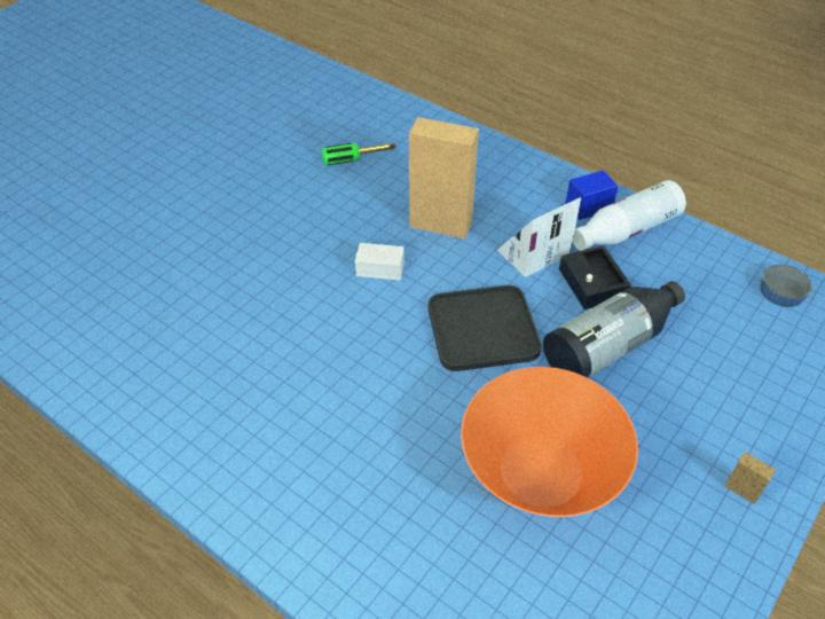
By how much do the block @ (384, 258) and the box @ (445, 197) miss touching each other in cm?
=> about 6.8cm
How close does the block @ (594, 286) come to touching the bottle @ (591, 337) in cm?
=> about 1.8cm
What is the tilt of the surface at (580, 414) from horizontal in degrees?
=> about 56°
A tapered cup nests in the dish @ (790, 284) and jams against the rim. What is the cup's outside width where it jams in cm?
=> about 5.8cm
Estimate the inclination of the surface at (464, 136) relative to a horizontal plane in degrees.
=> about 1°
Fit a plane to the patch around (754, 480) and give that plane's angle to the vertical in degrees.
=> about 0°
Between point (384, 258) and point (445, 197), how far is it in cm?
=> about 11.6cm
